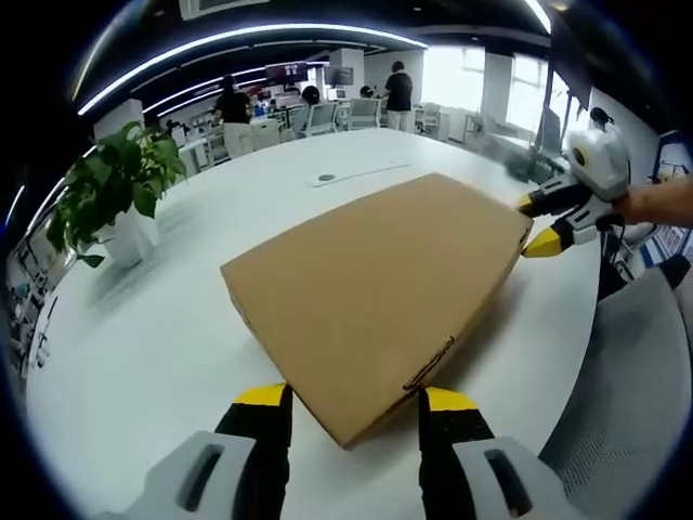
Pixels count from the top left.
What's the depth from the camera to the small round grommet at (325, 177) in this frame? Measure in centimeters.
50.4

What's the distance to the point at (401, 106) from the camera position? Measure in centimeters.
260.4

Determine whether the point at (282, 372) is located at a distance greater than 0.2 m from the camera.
No

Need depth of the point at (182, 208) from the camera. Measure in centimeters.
47.1

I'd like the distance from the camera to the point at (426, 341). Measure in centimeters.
11.1

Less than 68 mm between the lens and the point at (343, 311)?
No

